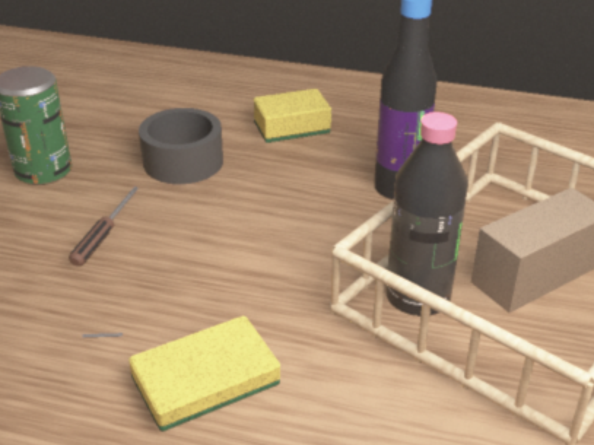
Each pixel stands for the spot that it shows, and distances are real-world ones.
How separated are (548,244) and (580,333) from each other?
0.090 metres

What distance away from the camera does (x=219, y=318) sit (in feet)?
2.616

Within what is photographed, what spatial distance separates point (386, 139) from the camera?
0.916 meters

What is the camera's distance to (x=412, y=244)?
2.470 feet

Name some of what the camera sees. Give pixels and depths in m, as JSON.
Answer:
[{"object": "sponge", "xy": [292, 115], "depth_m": 1.041}, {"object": "screwdriver", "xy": [97, 235], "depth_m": 0.876}, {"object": "bottle", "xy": [428, 215], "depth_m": 0.728}]

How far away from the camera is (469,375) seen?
715 millimetres

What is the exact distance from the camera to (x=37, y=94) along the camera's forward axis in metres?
0.909

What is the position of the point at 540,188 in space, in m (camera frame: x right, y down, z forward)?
(0.286, -0.039, 0.974)

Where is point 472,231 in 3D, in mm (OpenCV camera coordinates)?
(191, 9, 908)

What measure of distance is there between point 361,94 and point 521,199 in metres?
0.304

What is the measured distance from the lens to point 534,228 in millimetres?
796

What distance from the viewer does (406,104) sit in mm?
880

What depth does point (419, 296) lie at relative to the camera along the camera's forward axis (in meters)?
0.707
